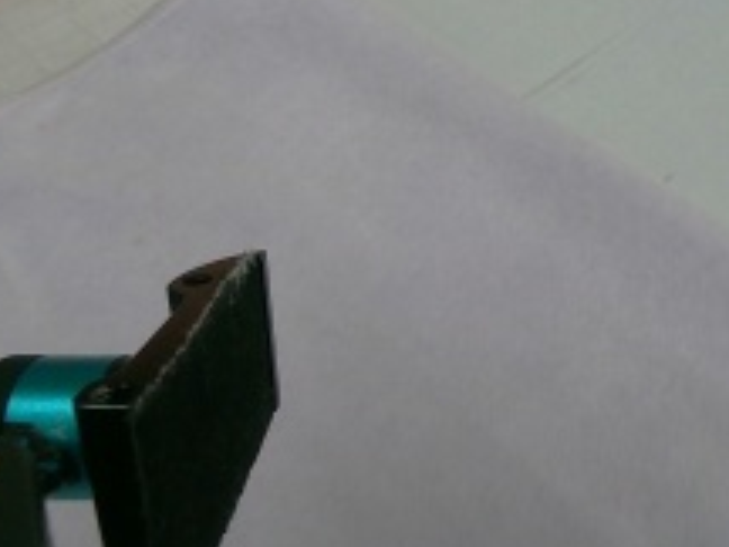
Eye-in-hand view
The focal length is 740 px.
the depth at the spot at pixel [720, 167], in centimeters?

Approximately 22.4 centimeters.

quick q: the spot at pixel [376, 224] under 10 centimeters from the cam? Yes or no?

No.

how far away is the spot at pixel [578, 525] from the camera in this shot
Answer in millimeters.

Approximately 164 millimeters.

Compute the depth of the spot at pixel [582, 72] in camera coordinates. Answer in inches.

Approximately 10.3 inches.

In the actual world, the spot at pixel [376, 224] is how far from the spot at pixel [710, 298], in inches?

Approximately 4.0 inches.

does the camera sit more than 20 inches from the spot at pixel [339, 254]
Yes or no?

No.

